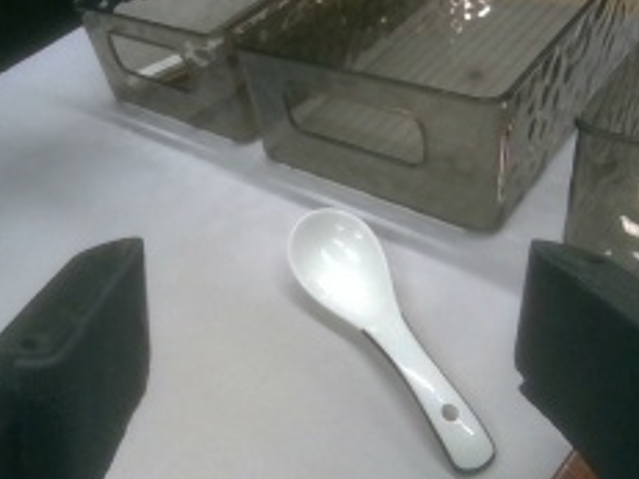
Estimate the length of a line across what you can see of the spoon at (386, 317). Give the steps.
Physical size ~ 12.8 cm
Edge pixels: (303, 218), (491, 440)
Size in pixels = sqrt((491 - 303)**2 + (440 - 218)**2) = 291 px
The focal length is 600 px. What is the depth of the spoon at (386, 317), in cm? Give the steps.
Depth = focal length * physical size / size in pixels = 600 * 12.8 / 291 = 26.4 cm
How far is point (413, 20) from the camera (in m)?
0.45
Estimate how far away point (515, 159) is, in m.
0.27
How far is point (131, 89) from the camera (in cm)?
43.7
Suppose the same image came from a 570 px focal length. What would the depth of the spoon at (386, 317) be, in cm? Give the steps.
Depth = focal length * physical size / size in pixels = 570 * 12.8 / 291 = 25.1 cm
